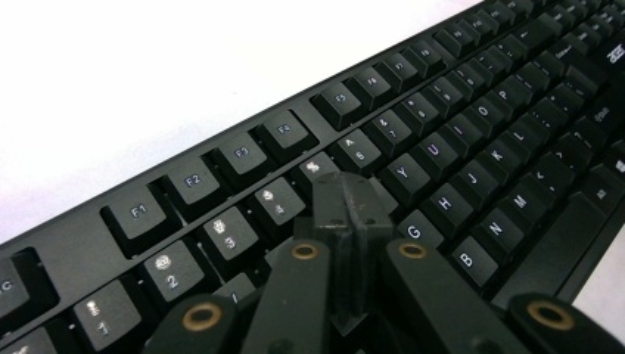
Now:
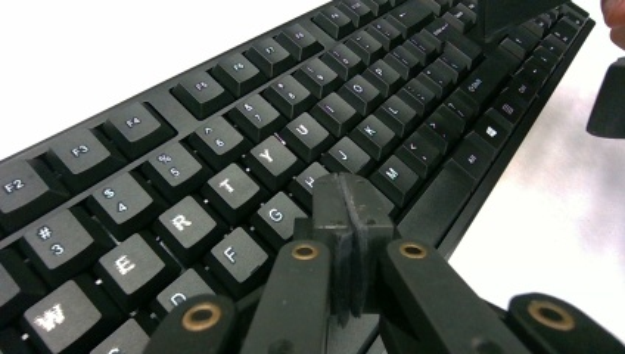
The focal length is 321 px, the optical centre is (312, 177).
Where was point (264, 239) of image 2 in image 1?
hidden
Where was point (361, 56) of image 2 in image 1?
[484, 77]
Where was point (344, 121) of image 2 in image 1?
[472, 144]
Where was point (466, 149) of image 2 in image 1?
[594, 183]
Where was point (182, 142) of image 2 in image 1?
[324, 152]
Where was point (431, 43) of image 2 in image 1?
[554, 66]
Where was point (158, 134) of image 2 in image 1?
[305, 143]
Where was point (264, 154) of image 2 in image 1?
[400, 170]
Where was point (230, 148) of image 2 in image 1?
[370, 162]
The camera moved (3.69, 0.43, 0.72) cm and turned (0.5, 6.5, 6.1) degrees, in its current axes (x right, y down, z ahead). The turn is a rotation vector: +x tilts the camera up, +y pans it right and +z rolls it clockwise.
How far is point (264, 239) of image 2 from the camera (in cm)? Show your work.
In image 1: hidden, so can't triangulate
Depth ≈ 10.7 cm
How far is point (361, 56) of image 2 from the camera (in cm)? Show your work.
In image 1: (484, 77)
Lens distortion: small
Corrected for the turn = (484, 77) rotated by (-0.5, -6.5, -6.1) degrees = (429, 70)
Shift in x = 429 - 361 = 68 px
Pixels from centre = 429 - 312 = 117 px
Depth = (focal length · move right - pixels from centre · move ahead) / shift = (321 · 3.69 - 117 · 0.72) / 68 = (1184.49 - 84.24) / 68 = 1100.25 / 68 = 16.2 cm
